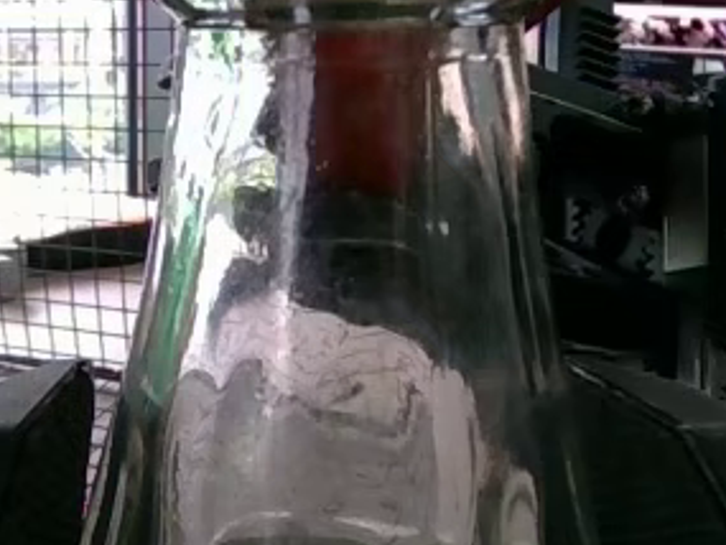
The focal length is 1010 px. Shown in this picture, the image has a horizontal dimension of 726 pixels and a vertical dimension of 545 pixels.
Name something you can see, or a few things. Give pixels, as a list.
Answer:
- glass bottle [350,472]

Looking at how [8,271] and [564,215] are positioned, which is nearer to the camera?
[564,215]

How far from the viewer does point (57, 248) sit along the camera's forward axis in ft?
2.007

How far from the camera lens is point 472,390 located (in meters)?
0.076

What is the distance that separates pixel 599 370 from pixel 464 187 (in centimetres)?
2.4

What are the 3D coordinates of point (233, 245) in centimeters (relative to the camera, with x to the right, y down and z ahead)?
(-1.0, -0.2, 8.0)

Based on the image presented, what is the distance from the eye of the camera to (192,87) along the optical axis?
3.27 inches

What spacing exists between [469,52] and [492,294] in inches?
0.74

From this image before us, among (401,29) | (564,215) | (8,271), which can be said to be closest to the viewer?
(401,29)

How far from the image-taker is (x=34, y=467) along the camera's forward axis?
3.00 inches

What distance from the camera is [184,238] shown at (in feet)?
0.268

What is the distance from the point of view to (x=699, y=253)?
0.570 feet

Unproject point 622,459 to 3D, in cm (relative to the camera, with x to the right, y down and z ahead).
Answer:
(2.1, 1.5, 8.4)

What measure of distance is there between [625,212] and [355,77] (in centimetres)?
11.3

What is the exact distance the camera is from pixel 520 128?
8.5 cm

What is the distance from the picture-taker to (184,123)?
8.4 centimetres

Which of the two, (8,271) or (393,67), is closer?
(393,67)

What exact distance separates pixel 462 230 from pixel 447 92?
1.1cm
